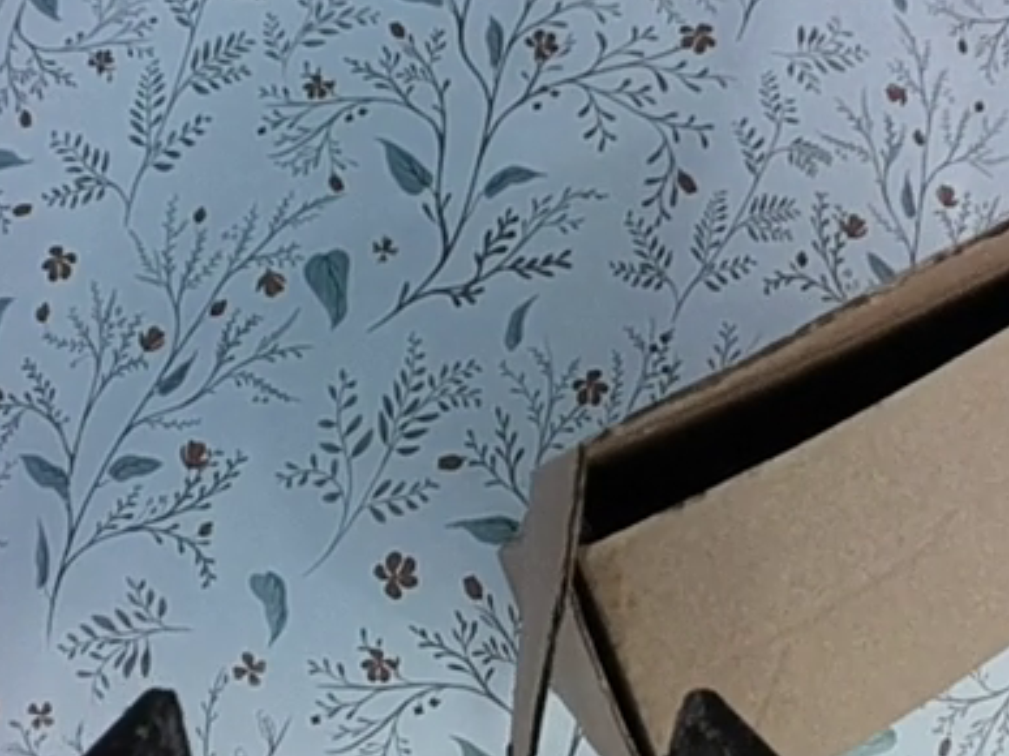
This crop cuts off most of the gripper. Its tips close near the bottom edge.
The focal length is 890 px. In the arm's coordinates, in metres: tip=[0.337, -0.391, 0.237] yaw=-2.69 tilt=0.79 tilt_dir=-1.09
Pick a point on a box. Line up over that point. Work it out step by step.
Box: at (848, 517)
Spot straight below the gripper: (447, 643)
Offset right in the picture ≈ 0.075 m
Offset up in the picture ≈ 0.028 m
Picture right, in the arm's axes = (cos(yaw), sin(yaw)) = (cos(-2.69), sin(-2.69)) = (-0.900, -0.436)
Picture up, in the arm's axes = (-sin(yaw), cos(yaw)) = (0.436, -0.900)
Move = offset right * picture right + offset up * picture up = 0.075 * (-0.900, -0.436) + 0.028 * (0.436, -0.900) = (-0.055, -0.058) m
Target = tip + move = (0.337, -0.391) + (-0.055, -0.058) = (0.282, -0.449) m
Length of the move = sqrt((-0.055)^2 + (-0.058)^2) = 0.080 m
Lined up to begin with (within 0.02 m)? 0.080 >= 0.02, so no
